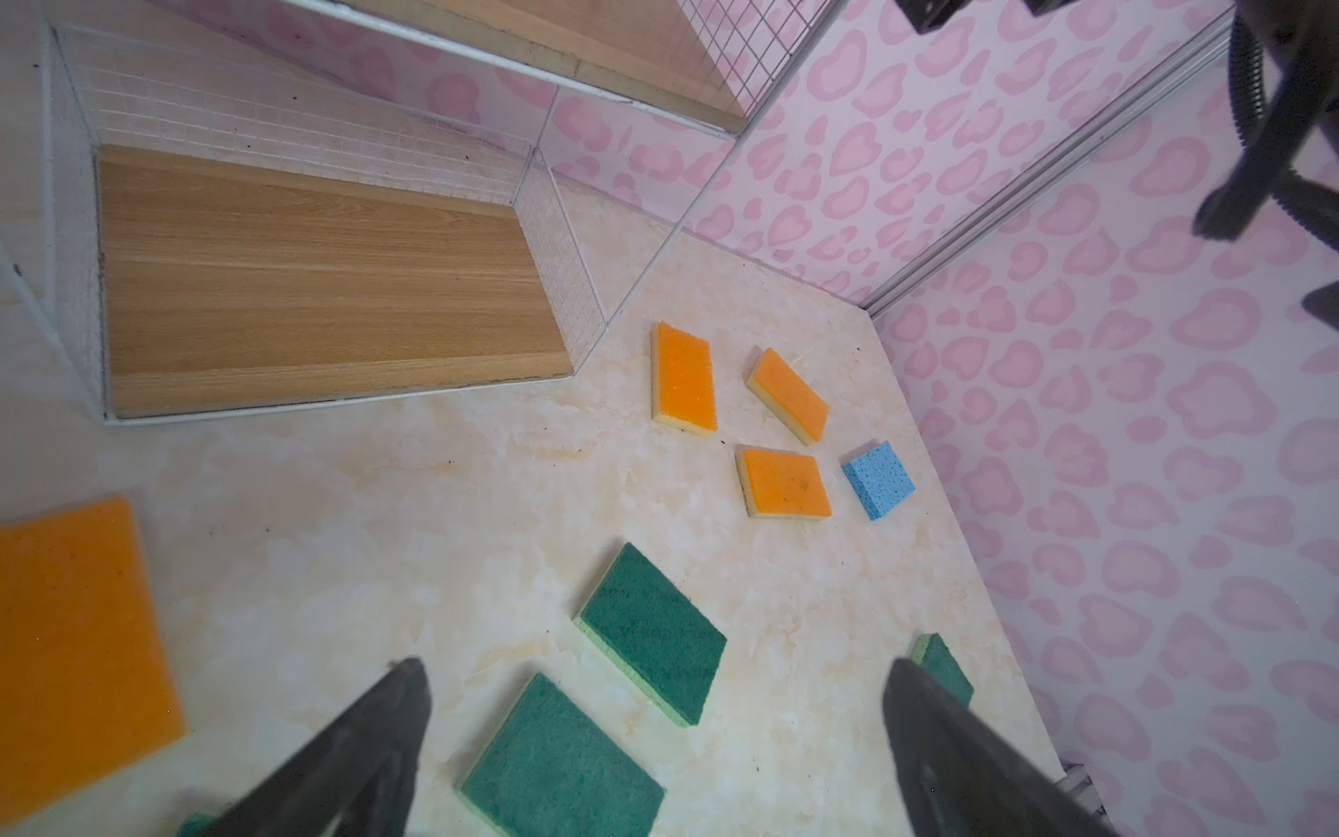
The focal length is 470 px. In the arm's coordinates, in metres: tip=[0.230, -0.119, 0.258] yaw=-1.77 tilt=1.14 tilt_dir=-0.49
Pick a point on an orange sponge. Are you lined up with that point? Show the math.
Orange sponge: at (681, 353)
Spot straight below the gripper: (415, 735)
Gap right in the image ≈ 0.185 m
Gap up in the image ≈ 0.334 m
Image right, in the arm's axes = (cos(yaw), sin(yaw)) = (cos(-1.77), sin(-1.77)) = (-0.198, -0.980)
Image up, in the arm's axes = (-sin(yaw), cos(yaw)) = (0.980, -0.198)
Move = gap right × image right + gap up × image up = 0.185 × (-0.198, -0.980) + 0.334 × (0.980, -0.198) = (0.291, -0.247) m
New position = tip + move = (0.230, -0.119) + (0.291, -0.247) = (0.521, -0.366) m
Length of the move = √(0.291² + (-0.247)²) = 0.382 m
Lined up (within 0.02 m)? 0.382 ≥ 0.02, so no
